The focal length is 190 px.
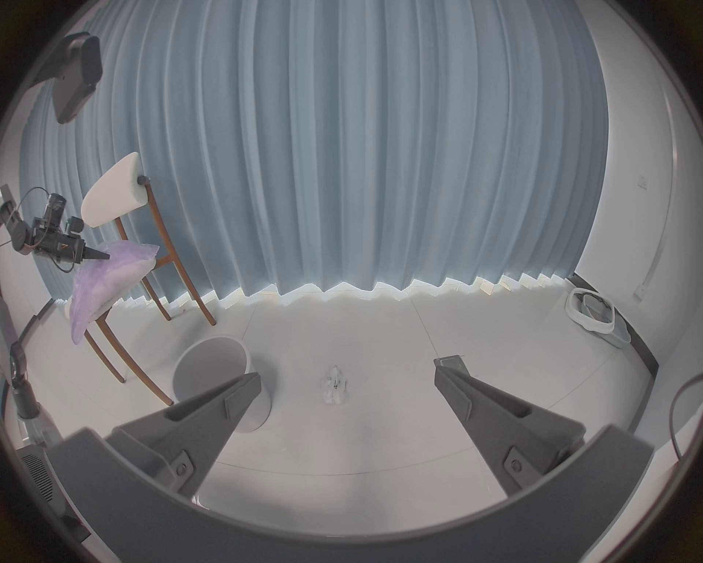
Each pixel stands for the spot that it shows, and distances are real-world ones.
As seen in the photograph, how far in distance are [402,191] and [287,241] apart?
21.73 inches

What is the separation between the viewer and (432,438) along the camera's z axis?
42.5 cm

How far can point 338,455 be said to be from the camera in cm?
40.4

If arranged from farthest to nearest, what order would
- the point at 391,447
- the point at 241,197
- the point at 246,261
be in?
1. the point at 246,261
2. the point at 241,197
3. the point at 391,447

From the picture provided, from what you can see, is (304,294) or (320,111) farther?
(304,294)

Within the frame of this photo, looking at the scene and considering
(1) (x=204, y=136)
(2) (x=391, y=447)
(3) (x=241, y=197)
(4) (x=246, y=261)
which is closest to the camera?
(2) (x=391, y=447)

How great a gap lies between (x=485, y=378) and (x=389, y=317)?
472mm

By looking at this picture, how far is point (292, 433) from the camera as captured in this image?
1.479 ft

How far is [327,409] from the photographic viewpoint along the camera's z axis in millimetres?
515

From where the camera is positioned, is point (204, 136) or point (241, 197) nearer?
point (204, 136)

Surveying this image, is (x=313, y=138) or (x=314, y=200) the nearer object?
(x=313, y=138)

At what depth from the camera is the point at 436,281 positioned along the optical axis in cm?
97.4

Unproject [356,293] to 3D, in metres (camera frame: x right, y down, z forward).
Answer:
(0.028, 0.055, 1.003)

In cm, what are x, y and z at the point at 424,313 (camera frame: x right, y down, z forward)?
(34.8, 14.3, 85.9)

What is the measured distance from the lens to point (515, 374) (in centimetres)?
54.4

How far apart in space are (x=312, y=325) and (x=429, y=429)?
23.47 inches

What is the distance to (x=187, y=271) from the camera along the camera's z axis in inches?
32.49

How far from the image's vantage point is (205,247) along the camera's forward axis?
0.763 meters

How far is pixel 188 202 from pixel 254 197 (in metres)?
0.303

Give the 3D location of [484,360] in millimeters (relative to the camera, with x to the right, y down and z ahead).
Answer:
(528, 305, 623)

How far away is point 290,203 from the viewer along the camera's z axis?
0.760 m

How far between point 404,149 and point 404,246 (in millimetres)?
412

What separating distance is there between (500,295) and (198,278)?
1.746 meters
